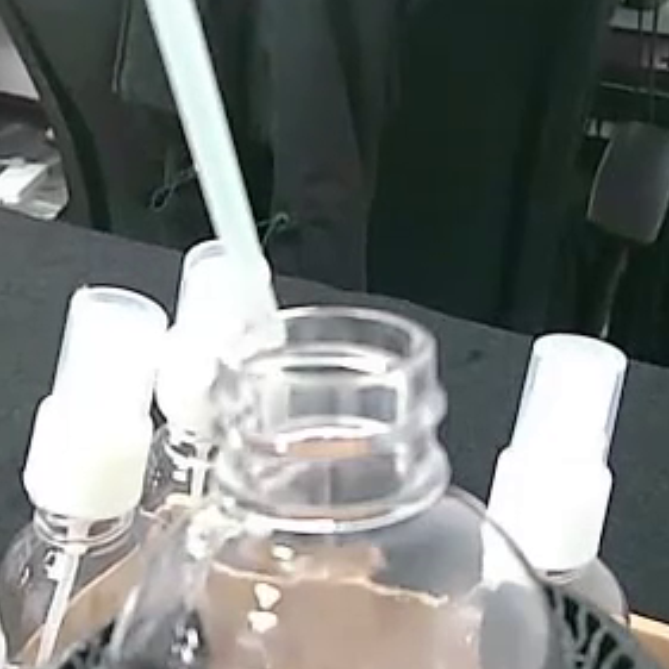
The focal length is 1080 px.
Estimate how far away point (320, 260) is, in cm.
69.9
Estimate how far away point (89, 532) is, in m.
0.210
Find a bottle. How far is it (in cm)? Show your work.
Position in the image: (548, 498)
Endpoints: (493, 480), (610, 479)
Span in the image = sqrt((610 - 493)**2 + (480 - 479)**2) = 117 px
True span ~ 2.2 cm
Distance = focal length * true span / span in the image = 1080 * 2.2 / 117 = 20.3 cm
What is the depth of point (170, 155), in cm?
69.7
